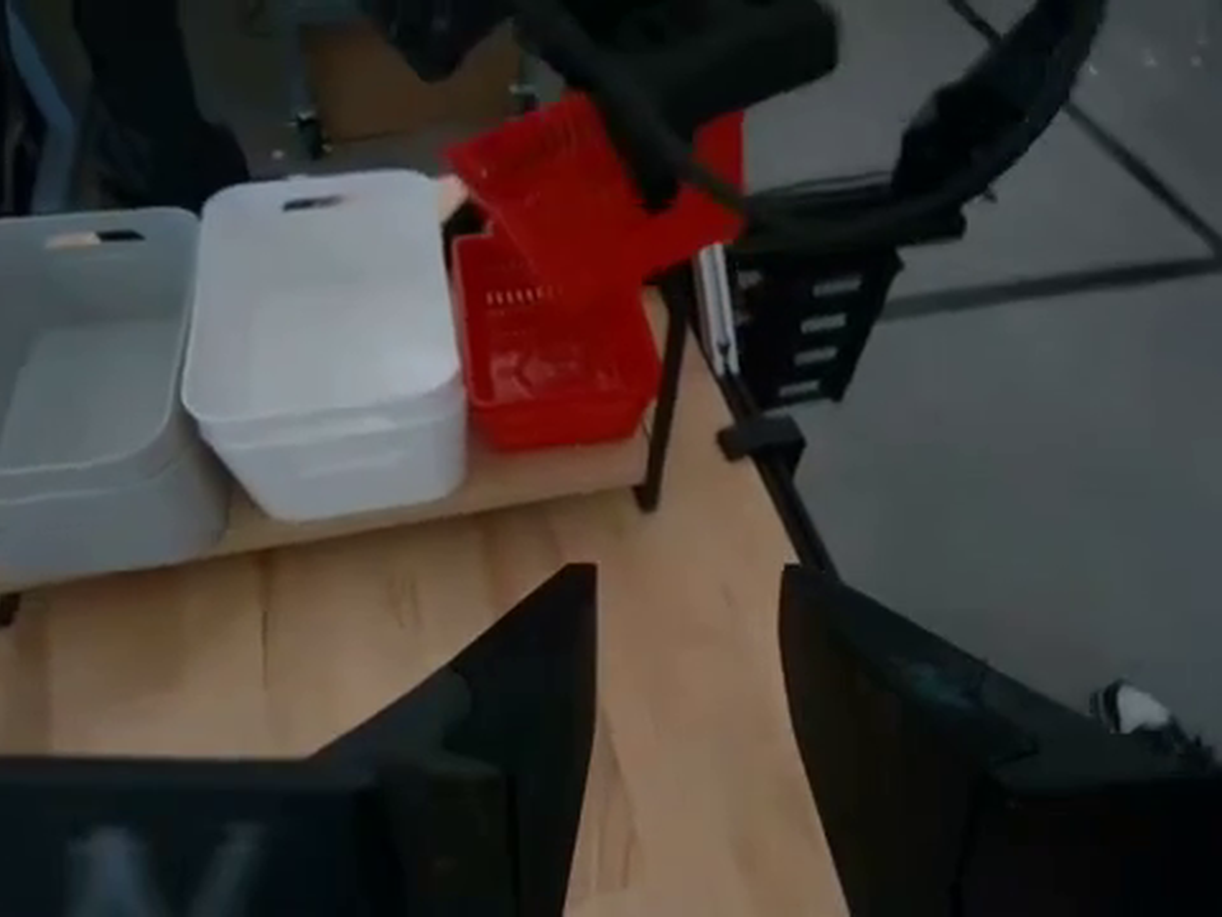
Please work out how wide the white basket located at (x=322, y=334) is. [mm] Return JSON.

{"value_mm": 144}

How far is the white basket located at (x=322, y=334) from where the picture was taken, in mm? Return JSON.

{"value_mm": 526}

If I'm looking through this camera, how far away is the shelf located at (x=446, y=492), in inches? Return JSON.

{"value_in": 19}

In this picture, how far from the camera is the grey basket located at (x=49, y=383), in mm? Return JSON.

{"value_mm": 512}

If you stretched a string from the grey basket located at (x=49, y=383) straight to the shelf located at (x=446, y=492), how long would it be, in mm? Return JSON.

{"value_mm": 265}

